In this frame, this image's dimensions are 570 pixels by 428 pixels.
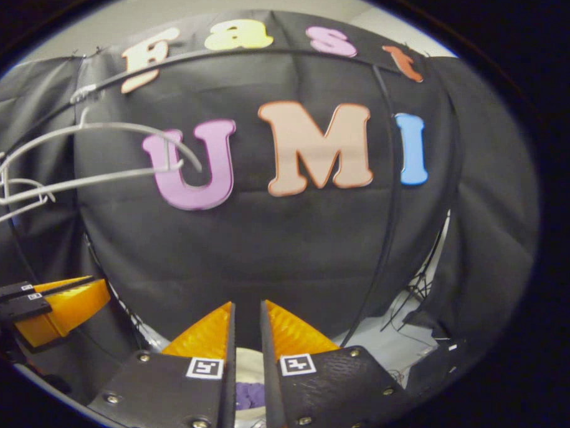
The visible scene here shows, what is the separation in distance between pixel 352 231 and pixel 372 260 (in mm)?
189

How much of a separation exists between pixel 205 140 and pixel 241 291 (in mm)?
629

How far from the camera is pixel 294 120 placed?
0.513m

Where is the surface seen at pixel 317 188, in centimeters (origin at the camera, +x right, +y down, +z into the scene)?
(10.5, -9.2, 62.6)

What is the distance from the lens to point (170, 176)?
0.549 meters

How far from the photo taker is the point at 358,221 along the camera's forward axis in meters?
0.689

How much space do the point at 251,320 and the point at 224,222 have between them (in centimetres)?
53.1

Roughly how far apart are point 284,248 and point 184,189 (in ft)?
1.318

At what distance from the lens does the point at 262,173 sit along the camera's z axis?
0.587 metres

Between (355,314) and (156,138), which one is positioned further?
(355,314)

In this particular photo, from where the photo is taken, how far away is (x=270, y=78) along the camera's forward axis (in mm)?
482

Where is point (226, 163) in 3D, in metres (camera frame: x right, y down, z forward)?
(-0.169, -0.172, 0.562)

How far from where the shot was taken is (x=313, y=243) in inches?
27.12

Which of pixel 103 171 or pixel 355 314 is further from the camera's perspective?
pixel 355 314

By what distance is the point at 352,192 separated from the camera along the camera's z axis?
65.2 cm

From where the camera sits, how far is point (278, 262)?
0.694 meters

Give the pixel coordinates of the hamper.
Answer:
[248, 355]

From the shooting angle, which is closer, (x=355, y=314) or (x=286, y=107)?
(x=286, y=107)
